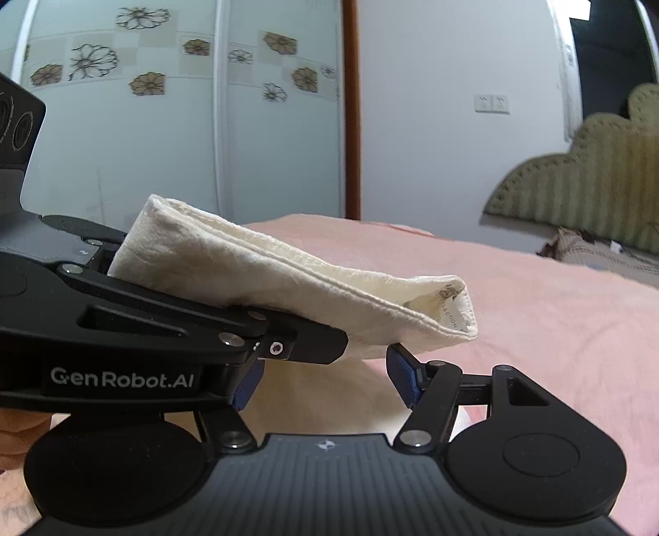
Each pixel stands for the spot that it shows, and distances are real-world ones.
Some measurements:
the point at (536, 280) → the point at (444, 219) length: 42.5 inches.
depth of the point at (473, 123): 48.3 inches.
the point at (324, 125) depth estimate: 58.1 inches.
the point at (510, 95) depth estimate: 41.6 inches.
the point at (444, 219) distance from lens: 58.6 inches.
